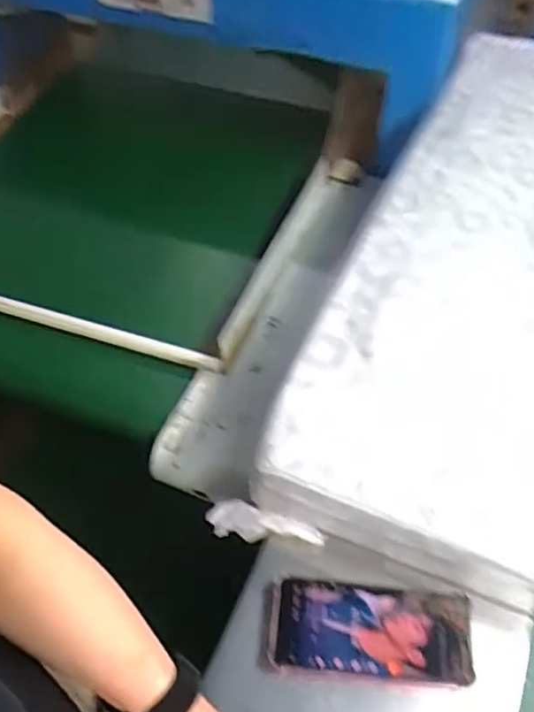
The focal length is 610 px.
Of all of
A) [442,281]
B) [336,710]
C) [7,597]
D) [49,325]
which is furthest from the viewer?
[49,325]

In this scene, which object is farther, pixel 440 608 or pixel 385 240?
pixel 385 240

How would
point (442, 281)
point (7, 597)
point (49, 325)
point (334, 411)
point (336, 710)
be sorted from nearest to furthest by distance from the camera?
point (7, 597) → point (336, 710) → point (334, 411) → point (442, 281) → point (49, 325)

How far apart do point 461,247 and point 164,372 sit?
381 millimetres

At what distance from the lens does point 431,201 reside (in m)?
0.763

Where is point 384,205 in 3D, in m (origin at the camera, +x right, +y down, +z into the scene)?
(0.143, -0.178, 0.774)

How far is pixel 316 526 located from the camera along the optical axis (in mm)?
537

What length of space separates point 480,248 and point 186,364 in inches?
14.58

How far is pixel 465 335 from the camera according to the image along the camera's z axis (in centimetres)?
62.6

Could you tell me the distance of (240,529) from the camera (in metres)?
0.559

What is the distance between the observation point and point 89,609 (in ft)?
1.118

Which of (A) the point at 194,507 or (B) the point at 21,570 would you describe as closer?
(B) the point at 21,570

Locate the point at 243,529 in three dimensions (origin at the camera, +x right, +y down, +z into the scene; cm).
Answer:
(-2.2, 16.4, 55.8)

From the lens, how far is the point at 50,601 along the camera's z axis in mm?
328

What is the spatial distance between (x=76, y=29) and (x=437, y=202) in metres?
0.894

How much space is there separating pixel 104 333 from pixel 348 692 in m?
0.523

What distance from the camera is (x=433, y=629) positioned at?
1.561 feet

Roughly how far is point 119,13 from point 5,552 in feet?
3.351

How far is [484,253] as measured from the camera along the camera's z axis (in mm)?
710

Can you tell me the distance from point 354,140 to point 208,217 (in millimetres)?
324

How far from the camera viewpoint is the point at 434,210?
75.4 cm

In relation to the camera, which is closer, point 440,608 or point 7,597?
point 7,597

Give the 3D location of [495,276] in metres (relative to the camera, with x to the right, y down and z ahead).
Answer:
(0.247, -0.083, 0.678)
